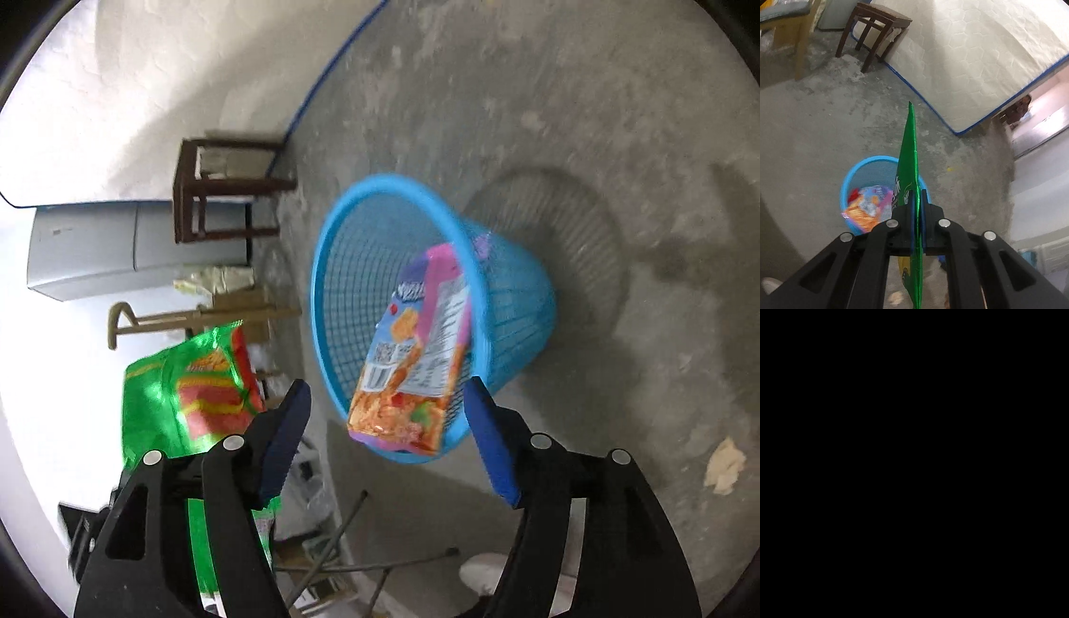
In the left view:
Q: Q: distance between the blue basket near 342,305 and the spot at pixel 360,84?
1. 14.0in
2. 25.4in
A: 2.
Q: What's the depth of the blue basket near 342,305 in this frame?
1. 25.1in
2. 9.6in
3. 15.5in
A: 3.
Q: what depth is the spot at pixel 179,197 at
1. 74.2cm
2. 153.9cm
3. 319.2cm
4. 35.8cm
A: 1.
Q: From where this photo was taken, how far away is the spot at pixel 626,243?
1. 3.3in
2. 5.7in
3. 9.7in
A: 3.
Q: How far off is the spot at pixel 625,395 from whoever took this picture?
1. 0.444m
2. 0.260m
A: 2.
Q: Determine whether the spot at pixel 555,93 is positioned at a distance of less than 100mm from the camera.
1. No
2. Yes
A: 1.
